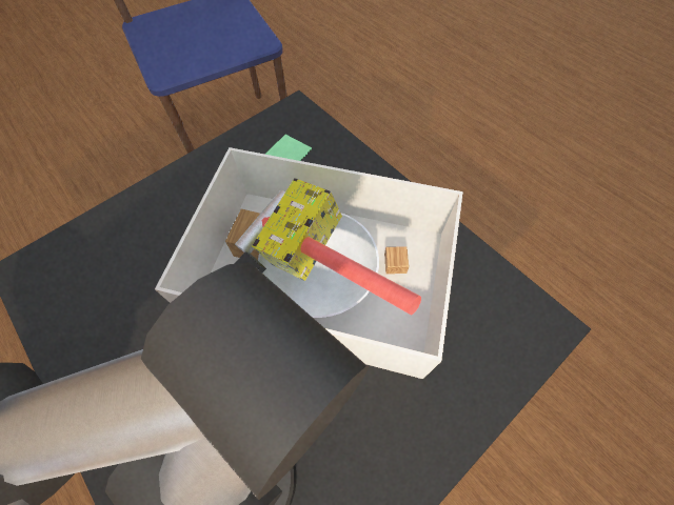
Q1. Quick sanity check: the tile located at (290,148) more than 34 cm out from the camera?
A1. yes

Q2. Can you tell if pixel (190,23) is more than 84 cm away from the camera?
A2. yes

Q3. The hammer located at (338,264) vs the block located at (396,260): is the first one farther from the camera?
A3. no

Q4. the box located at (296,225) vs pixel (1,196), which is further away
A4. pixel (1,196)

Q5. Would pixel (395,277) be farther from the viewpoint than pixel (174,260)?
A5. yes

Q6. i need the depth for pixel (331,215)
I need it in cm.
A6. 56.5 cm

